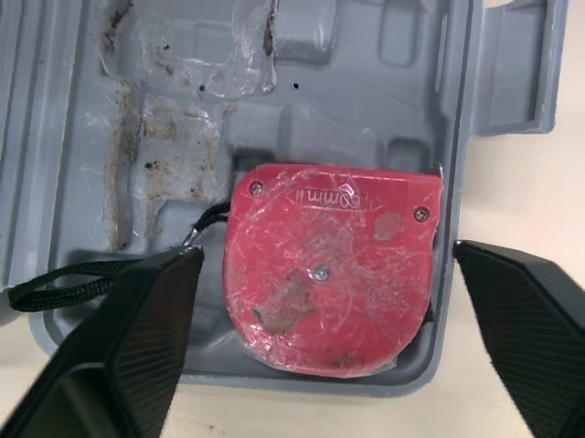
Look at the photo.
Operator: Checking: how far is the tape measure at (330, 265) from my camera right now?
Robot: Close to 4.1in.
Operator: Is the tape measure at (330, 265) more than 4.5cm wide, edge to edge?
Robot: yes
